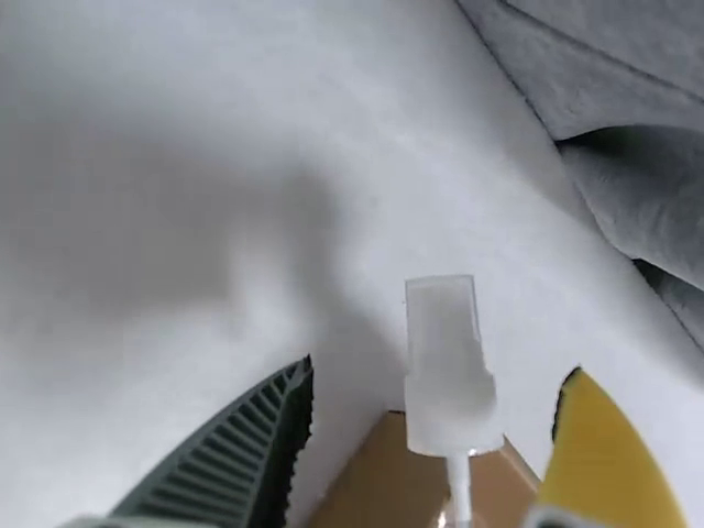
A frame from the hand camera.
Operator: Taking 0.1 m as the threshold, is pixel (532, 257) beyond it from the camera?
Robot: yep
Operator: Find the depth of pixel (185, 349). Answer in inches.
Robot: Estimated at 6 in.
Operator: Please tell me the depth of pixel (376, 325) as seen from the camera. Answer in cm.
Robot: 20 cm or so.
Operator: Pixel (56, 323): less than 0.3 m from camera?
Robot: yep
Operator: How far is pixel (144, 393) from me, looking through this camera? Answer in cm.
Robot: It's about 15 cm away.
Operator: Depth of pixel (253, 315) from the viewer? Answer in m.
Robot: Roughly 0.17 m from the viewpoint.
